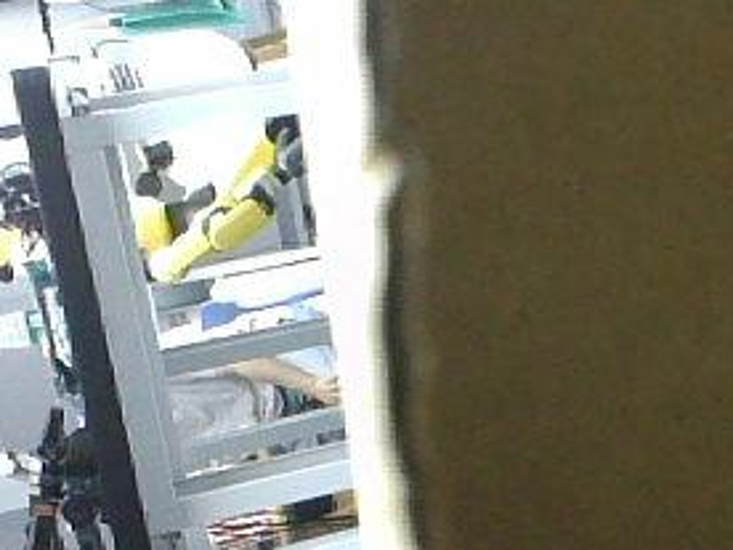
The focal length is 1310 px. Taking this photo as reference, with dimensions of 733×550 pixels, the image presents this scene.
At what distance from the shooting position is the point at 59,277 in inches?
71.94

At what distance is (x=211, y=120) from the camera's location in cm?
187.6

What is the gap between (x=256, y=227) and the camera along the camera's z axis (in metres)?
3.431

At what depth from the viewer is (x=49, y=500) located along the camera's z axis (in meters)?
2.296

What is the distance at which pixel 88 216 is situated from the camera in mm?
1838

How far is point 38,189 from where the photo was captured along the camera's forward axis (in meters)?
1.806

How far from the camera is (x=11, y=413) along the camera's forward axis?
596.4cm

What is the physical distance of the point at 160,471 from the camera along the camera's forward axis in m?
1.920

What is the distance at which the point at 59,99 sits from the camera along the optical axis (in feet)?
6.018
